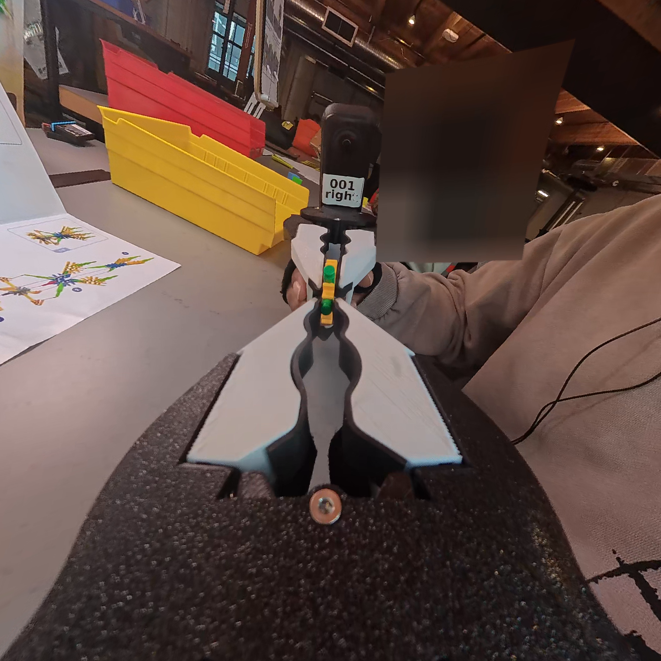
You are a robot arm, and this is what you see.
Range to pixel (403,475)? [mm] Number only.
61

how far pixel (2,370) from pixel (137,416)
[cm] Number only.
8.8

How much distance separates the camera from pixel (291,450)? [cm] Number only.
6.9

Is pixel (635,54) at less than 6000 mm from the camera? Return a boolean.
True

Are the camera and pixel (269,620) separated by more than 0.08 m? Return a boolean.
False

